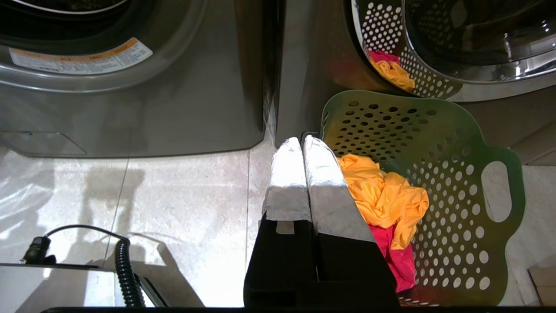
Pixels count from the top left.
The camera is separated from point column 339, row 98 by 53.2 centimeters.
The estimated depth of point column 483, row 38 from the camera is 44.6 centimeters.
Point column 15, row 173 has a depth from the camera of 73.9 centimeters.
